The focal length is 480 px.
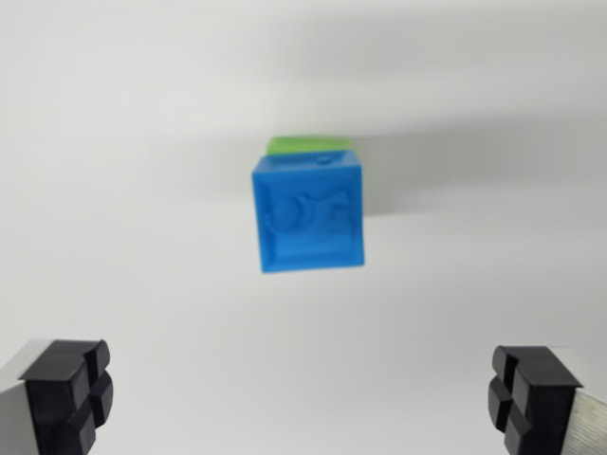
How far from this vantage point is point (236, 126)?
329 mm

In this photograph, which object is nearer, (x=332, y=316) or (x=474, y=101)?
(x=474, y=101)

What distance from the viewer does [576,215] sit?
1.132 feet

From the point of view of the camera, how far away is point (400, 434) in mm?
402

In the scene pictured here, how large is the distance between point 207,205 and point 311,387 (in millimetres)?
169

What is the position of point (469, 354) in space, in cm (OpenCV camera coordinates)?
(12.4, 9.8, 37.9)

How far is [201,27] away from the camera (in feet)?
1.02

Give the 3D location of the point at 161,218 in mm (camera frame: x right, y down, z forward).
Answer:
(-108, -8, 349)

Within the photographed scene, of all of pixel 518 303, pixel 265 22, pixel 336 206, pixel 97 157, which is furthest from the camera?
pixel 518 303

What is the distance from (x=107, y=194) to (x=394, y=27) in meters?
0.23

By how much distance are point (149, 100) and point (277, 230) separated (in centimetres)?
15.1

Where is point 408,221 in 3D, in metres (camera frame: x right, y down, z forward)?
(0.071, -0.006, 0.348)

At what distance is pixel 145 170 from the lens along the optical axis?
33.8 centimetres

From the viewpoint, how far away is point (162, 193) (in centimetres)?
34.3

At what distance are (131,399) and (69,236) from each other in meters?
0.14

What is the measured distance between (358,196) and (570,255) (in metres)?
0.21

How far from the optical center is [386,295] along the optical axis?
0.36 meters

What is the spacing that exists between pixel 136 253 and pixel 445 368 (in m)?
0.26

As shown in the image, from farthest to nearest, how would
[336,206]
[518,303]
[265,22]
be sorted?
[518,303] > [265,22] > [336,206]

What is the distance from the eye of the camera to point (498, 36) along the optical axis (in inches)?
12.23

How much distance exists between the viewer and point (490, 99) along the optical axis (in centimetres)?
32.2

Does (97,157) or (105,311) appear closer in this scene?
(97,157)

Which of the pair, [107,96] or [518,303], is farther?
[518,303]
